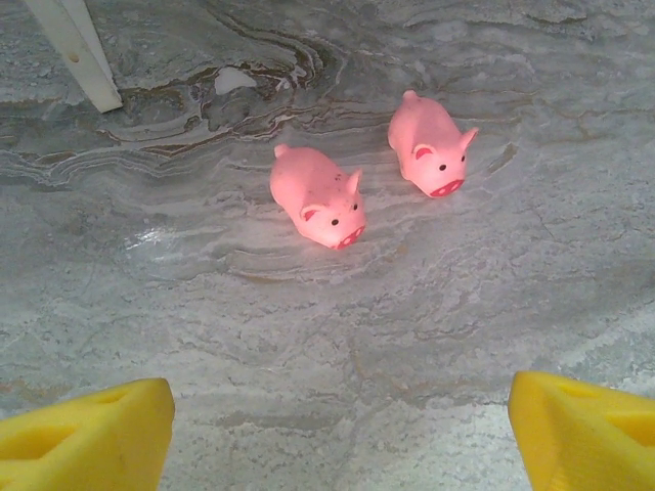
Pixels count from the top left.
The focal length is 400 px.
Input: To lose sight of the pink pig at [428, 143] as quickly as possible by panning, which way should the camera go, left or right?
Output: left
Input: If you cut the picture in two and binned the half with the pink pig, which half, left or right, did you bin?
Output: right
